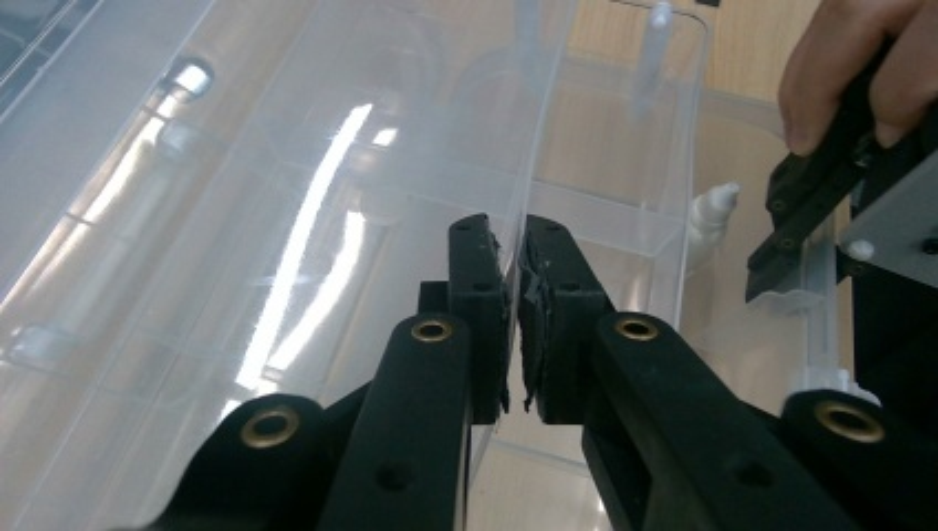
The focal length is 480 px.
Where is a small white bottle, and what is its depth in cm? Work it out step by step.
Location: (715, 204)
Opposite edges: (691, 218), (724, 231)
Apparent size = √((724 − 691)² + (231 − 218)²) = 35 px
Physical size ≈ 1.9 cm
Distance from the camera = focal length × physical size ÷ apparent size = 480 × 1.9 ÷ 35 = 26.1 cm
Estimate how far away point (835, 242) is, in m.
0.210
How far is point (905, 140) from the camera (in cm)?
15.7
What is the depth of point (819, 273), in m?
0.206
